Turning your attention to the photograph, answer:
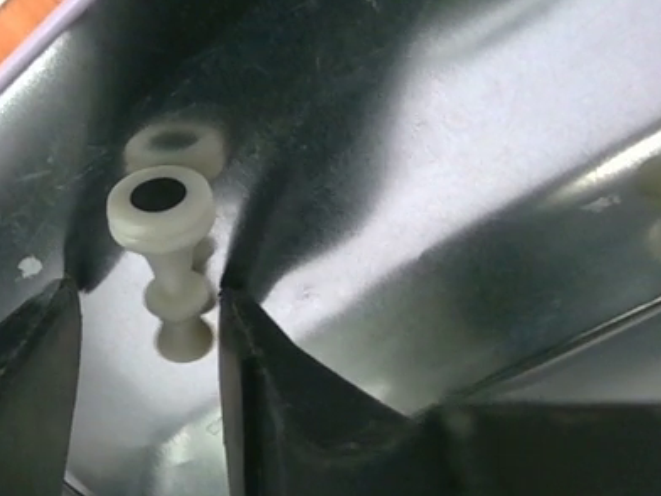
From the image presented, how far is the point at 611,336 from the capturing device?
0.511ft

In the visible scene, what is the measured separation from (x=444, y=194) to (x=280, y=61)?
40 millimetres

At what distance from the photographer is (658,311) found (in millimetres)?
153

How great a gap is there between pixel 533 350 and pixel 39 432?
0.102 metres

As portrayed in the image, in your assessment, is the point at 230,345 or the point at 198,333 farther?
the point at 198,333

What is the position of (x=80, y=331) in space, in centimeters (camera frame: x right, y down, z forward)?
(-5.4, 1.8, 15.0)

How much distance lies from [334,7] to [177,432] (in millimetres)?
106

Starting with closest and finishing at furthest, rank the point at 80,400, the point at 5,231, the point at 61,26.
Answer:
the point at 61,26
the point at 5,231
the point at 80,400

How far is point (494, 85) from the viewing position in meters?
0.128

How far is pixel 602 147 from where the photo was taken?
136 mm

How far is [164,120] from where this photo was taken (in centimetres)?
12.5

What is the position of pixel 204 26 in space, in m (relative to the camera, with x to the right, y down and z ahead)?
(-0.021, -0.037, 0.116)

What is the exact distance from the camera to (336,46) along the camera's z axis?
0.397 ft

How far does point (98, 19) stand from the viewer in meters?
0.115

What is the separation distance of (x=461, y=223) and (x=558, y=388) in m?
0.040

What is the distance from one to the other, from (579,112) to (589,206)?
19mm

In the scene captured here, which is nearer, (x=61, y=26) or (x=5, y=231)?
(x=61, y=26)

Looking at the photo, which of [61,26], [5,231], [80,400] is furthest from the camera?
[80,400]

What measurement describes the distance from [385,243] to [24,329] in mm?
70

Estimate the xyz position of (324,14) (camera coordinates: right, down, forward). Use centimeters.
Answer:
(-0.1, -3.8, 11.8)

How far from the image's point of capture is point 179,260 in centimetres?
13.3

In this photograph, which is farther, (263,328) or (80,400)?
(80,400)

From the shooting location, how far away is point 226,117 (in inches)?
4.96
